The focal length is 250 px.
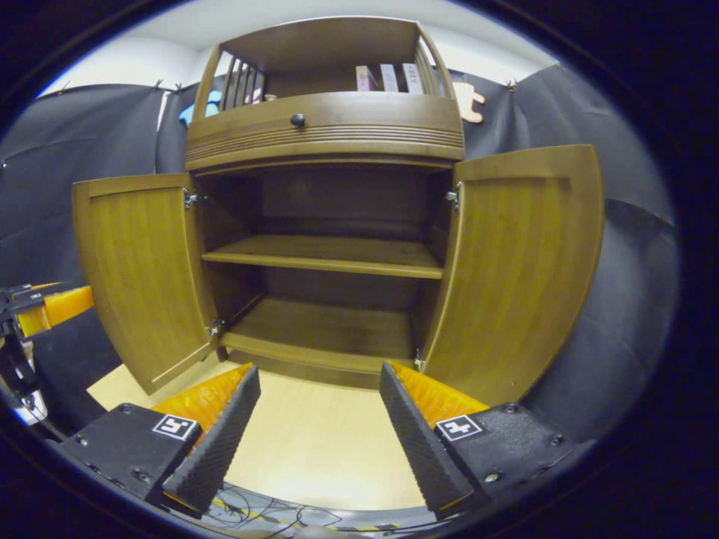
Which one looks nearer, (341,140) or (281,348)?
(341,140)

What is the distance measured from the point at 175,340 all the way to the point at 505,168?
0.685m

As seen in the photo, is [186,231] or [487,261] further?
[186,231]

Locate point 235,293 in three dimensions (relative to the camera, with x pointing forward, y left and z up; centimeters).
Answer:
(62.2, 35.6, -8.0)

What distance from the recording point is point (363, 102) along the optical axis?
0.329 meters

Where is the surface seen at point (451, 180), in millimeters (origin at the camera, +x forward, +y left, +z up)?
(374, -168, 174)

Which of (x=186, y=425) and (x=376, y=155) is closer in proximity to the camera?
(x=186, y=425)

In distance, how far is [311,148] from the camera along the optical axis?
36.3cm

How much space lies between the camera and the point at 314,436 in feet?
1.345

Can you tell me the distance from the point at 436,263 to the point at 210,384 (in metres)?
0.452

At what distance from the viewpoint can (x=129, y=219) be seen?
267 mm

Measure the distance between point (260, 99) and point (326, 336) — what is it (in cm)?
92.4

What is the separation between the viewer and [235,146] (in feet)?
1.209

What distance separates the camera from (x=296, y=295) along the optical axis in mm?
796

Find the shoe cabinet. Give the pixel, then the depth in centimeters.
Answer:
(325, 247), 54.1 centimeters

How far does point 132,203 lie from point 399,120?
0.504m

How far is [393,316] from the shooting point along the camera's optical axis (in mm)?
746

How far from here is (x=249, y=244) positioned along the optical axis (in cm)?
54.7
